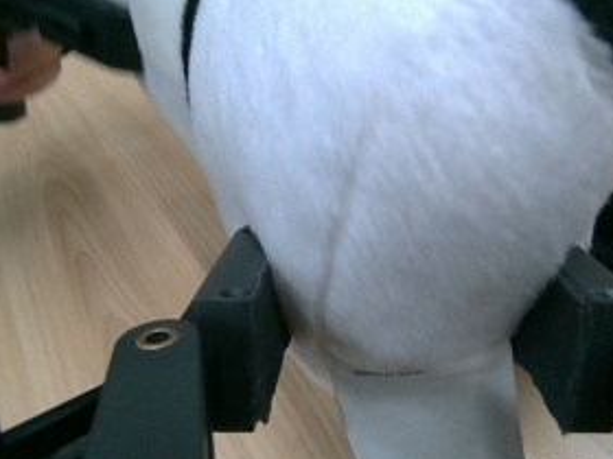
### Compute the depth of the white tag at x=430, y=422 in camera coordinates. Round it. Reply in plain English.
Along the camera's viewing axis, the white tag at x=430, y=422 is 9 cm out.

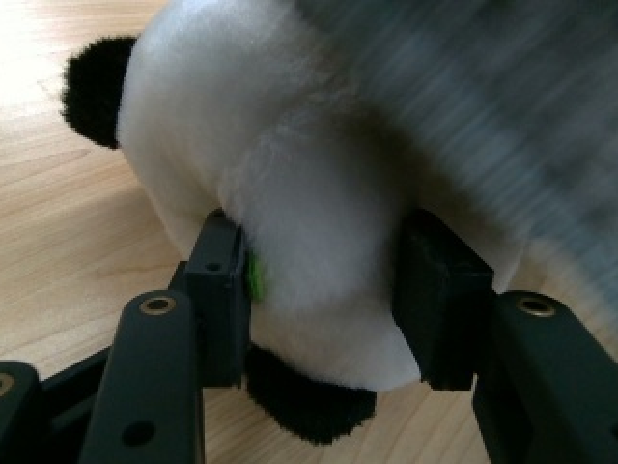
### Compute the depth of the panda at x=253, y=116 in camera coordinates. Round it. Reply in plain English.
Along the camera's viewing axis, the panda at x=253, y=116 is 8 cm out.

